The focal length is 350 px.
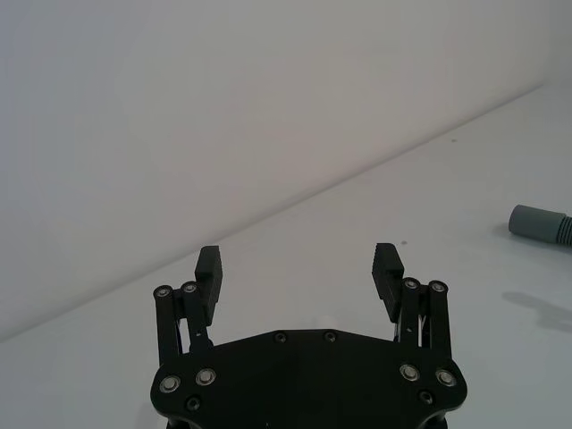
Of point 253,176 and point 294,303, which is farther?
point 253,176

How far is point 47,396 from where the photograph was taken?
249 millimetres

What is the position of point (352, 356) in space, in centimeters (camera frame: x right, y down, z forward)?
(2.0, 4.1, 10.2)

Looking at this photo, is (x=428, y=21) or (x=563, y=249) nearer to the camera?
(x=563, y=249)

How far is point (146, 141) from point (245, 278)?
0.16m

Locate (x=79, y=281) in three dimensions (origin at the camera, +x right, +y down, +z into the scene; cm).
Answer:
(-19.9, 6.3, 33.7)

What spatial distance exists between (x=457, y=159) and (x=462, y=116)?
0.496 feet

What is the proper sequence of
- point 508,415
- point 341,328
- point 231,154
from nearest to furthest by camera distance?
point 508,415, point 341,328, point 231,154

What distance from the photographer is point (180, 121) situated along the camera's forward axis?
33.9 centimetres

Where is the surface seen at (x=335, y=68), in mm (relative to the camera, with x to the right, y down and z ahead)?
(61, -177, 421)

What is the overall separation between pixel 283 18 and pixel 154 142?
183 mm

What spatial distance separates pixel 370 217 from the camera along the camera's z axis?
396 millimetres

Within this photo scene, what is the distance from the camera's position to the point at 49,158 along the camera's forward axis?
0.947 ft

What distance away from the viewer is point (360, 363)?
9.9 centimetres

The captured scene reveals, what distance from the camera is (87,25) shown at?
269mm

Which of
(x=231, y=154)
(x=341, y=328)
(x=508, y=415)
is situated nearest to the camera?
(x=508, y=415)

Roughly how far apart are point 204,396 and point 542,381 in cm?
23.1

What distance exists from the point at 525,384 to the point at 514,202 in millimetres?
232

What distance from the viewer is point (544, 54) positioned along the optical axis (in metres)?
0.67

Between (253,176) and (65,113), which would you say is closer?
(65,113)

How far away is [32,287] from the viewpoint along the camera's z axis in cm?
31.5

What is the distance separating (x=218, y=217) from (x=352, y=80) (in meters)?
0.24

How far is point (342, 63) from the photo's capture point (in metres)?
0.42
